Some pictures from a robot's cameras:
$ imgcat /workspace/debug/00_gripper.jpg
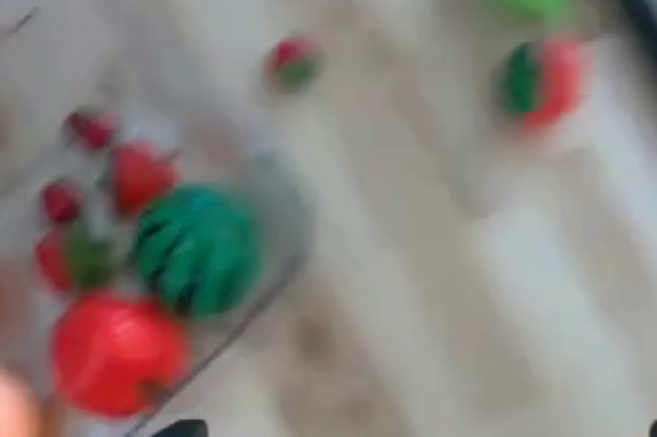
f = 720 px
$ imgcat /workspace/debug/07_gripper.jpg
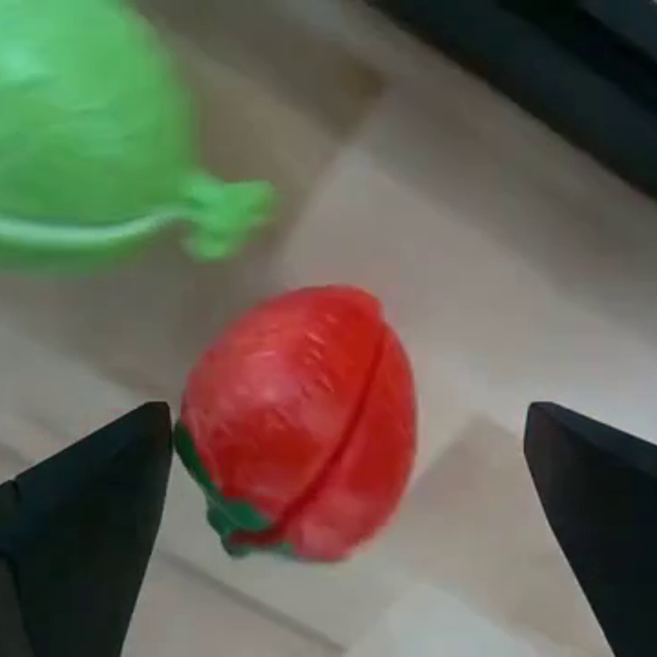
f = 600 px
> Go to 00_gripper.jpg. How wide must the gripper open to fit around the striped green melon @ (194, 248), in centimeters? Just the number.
5.4
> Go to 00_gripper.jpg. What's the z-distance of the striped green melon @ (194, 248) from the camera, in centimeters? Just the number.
30.9
